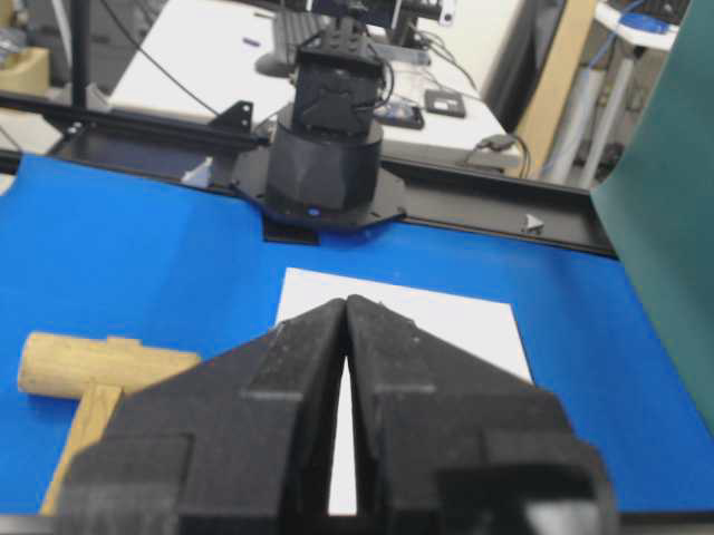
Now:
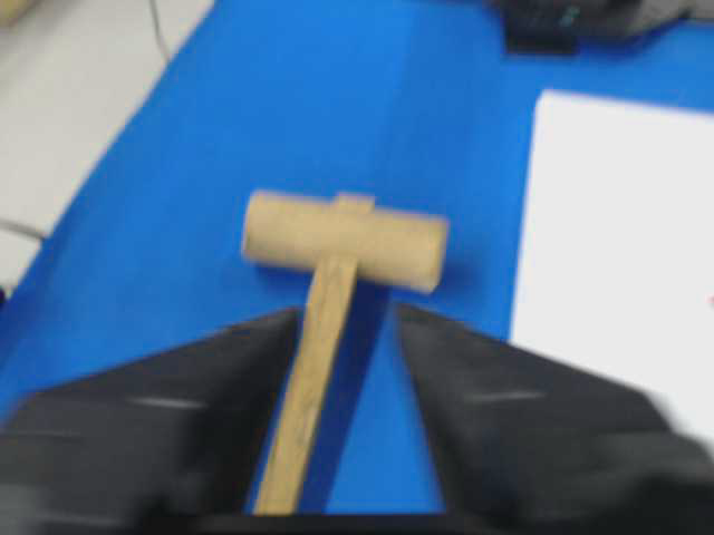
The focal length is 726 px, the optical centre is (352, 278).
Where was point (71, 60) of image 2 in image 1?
out of view
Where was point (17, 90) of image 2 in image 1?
out of view
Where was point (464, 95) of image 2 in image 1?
[227, 266]
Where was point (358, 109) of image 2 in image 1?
[138, 272]
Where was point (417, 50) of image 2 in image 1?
[192, 233]
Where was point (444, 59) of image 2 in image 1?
[213, 240]
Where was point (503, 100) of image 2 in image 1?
[258, 272]
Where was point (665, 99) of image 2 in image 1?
[380, 276]
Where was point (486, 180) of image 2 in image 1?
[241, 327]
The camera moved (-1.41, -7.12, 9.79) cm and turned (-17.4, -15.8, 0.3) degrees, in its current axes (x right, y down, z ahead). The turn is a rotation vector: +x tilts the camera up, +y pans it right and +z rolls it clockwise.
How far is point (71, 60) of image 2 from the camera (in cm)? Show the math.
Same point in image 1: out of view, so can't triangulate
Depth ≈ 59.2 cm
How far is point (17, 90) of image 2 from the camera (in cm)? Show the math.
Same point in image 1: out of view, so can't triangulate
Depth ≈ 57.1 cm
